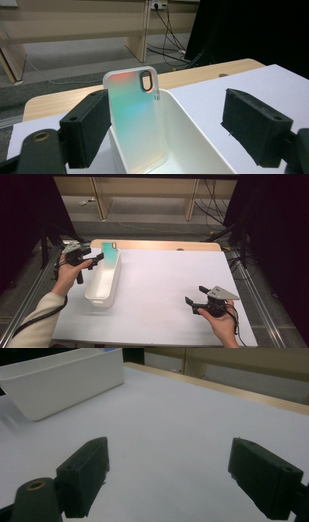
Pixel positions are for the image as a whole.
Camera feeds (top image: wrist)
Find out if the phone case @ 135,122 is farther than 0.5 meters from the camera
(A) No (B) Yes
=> (A) No
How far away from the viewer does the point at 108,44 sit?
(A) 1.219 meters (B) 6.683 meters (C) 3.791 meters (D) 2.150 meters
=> (D) 2.150 meters
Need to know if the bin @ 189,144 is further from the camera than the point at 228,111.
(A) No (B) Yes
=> (B) Yes
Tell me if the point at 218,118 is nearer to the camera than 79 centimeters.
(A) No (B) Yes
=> (B) Yes
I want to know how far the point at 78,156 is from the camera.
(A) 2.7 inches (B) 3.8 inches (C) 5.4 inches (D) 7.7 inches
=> (A) 2.7 inches
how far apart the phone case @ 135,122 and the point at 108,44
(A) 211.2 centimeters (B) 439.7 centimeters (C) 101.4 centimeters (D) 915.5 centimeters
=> (A) 211.2 centimeters
